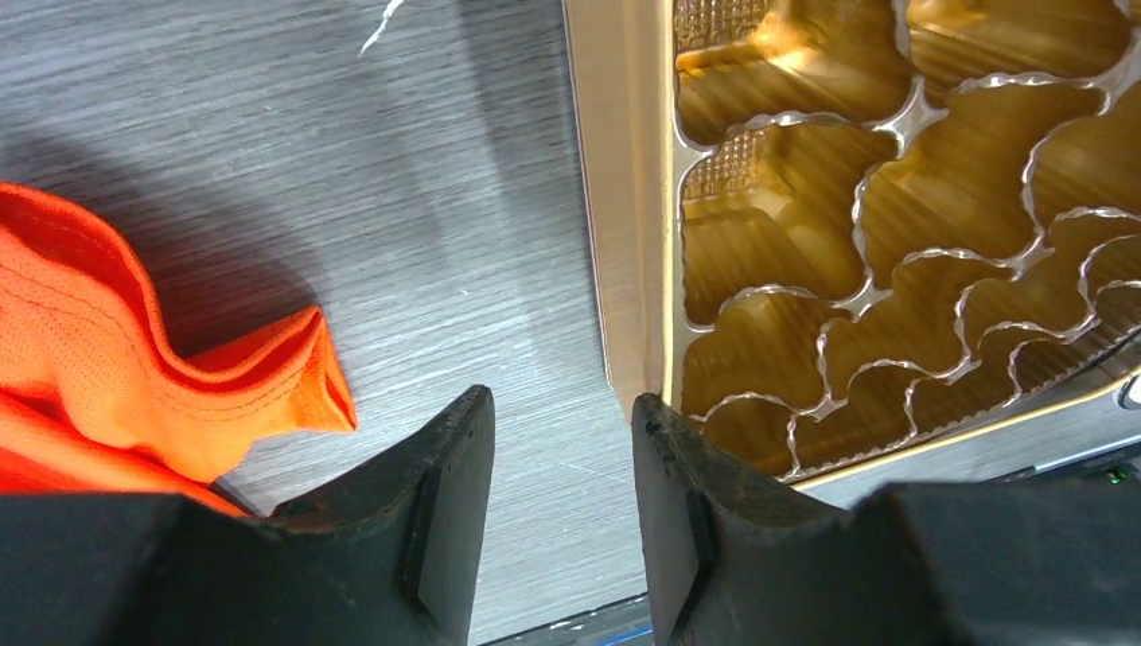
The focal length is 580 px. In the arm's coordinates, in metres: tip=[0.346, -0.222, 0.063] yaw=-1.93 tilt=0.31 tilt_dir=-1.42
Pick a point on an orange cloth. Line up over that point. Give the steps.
Orange cloth: pixel (128, 417)
Spot straight below the gripper: (522, 291)
Offset right in the picture ≈ -0.113 m
Offset up in the picture ≈ -0.009 m
Picture right, in the arm's axes = (cos(yaw), sin(yaw)) = (cos(-1.93), sin(-1.93)) = (-0.352, -0.936)
Picture up, in the arm's axes = (-sin(yaw), cos(yaw)) = (0.936, -0.352)
Move = offset right * picture right + offset up * picture up = -0.113 * (-0.352, -0.936) + (-0.009) * (0.936, -0.352) = (0.031, 0.109) m
Target = tip + move = (0.346, -0.222) + (0.031, 0.109) = (0.377, -0.113) m
Distance to move = sqrt(0.031^2 + 0.109^2) = 0.113 m
Lined up before moving (within 0.02 m)? 0.113 >= 0.02, so no
